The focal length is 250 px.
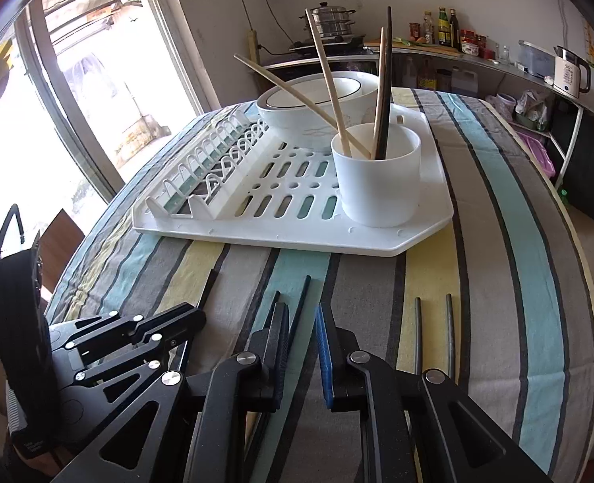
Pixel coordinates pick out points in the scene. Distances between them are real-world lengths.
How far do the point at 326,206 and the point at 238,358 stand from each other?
0.16m

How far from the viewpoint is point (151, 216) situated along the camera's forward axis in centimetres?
27.3

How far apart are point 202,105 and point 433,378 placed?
1.33 metres

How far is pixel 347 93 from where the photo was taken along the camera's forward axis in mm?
257

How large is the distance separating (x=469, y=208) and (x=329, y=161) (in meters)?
0.16

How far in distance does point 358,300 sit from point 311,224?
74mm

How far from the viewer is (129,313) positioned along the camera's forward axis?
7.71 inches

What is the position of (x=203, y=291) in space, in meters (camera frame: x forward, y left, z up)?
(0.194, 0.079, -0.042)

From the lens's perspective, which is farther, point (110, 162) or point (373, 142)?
point (110, 162)

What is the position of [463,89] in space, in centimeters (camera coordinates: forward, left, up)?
(88.2, -87.2, 81.5)

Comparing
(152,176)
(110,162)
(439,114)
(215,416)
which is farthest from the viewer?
(110,162)

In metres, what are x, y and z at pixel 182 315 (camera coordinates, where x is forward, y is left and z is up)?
(0.157, 0.082, -0.052)

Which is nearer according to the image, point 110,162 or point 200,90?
point 110,162

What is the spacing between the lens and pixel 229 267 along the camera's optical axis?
0.669 feet

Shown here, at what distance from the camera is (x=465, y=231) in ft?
0.56

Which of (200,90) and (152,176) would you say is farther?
(200,90)

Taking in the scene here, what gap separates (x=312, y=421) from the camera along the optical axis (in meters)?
0.12

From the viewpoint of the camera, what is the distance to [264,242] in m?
0.19

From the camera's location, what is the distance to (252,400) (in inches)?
2.37

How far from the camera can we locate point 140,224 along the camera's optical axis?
0.877ft

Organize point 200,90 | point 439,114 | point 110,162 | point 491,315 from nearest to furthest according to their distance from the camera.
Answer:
1. point 491,315
2. point 439,114
3. point 110,162
4. point 200,90

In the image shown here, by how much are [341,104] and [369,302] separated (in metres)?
0.17

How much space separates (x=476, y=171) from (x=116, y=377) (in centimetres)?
35.4
